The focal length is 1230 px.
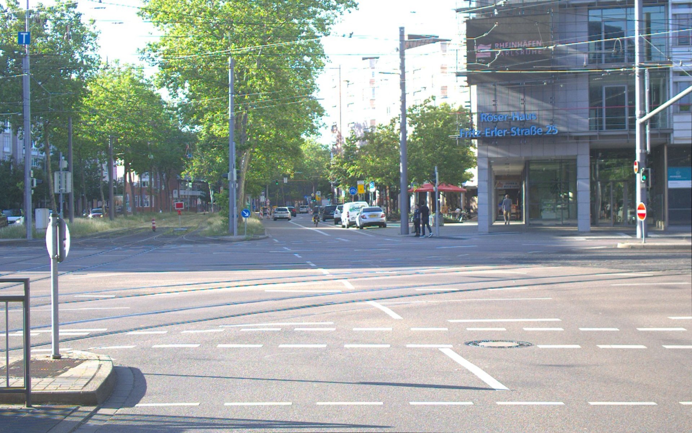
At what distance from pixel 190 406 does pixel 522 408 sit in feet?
8.47

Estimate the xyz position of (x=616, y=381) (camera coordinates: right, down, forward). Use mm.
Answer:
(2448, 1503, 11070)

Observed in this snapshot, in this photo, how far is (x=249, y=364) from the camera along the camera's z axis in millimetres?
12197

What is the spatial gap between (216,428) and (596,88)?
2186 inches

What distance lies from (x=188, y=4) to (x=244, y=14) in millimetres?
7559

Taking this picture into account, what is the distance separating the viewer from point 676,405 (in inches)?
382

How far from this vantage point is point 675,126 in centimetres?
5985

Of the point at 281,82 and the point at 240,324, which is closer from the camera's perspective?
the point at 240,324

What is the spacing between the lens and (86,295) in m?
22.2

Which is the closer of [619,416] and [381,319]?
[619,416]

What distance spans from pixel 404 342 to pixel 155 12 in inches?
2608

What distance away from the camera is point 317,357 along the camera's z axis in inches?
500

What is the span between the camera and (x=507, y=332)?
15190 mm

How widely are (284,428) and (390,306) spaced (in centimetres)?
1053

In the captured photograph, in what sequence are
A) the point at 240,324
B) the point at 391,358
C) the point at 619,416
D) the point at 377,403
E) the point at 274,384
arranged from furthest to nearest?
the point at 240,324, the point at 391,358, the point at 274,384, the point at 377,403, the point at 619,416

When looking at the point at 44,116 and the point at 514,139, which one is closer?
the point at 514,139

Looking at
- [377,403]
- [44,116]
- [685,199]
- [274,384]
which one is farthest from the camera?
[44,116]

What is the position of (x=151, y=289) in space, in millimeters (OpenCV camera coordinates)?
(-3637, 1457, 23392)

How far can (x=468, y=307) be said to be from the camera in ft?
60.3

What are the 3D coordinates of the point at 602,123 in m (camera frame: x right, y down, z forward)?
(12.99, -4.42, 62.13)

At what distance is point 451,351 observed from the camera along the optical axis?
13.2 metres

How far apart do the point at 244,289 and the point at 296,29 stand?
50.9 meters

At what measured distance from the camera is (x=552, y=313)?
1759 cm
